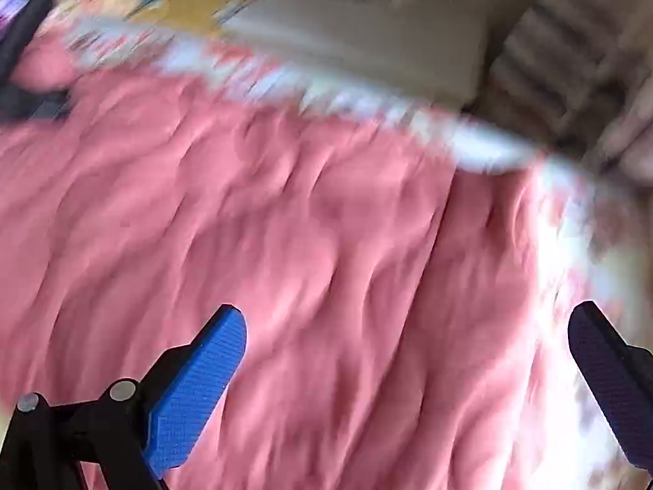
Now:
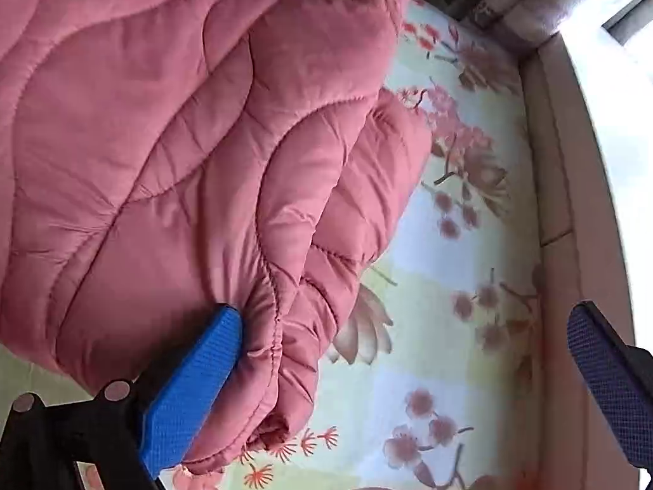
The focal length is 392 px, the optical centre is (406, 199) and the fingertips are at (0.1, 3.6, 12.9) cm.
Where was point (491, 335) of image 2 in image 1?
out of view
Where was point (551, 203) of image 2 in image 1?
out of view
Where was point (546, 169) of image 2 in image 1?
out of view
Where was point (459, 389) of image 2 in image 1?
out of view
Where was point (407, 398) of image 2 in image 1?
out of view
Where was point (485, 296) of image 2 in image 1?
[613, 464]
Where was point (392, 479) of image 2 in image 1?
out of view
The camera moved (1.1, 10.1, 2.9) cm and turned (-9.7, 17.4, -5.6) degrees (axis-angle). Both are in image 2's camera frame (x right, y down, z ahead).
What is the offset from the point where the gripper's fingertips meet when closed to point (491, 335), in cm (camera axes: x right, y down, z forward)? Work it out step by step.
Match in image 1: out of view, so can't triangulate
Estimated depth: about 22.7 cm
Right of the camera: about 5.2 cm
Down from the camera: about 8.3 cm
From the fingertips = (right, down, depth) - fingertips = (5.2, 8.3, 22.7) - (0.1, 3.6, 12.9) = (5.1, 4.7, 9.8) cm
Would closing now pinch that exact spot? no
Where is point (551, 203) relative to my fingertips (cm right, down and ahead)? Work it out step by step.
Match in image 1: out of view, so can't triangulate
Estimated depth: about 29.1 cm
Right of the camera: about 11.3 cm
Down from the camera: about 0.3 cm
From the fingertips = (right, down, depth) - fingertips = (11.3, 0.3, 29.1) - (0.1, 3.6, 12.9) = (11.2, -3.3, 16.2) cm
Would closing now pinch that exact spot? no
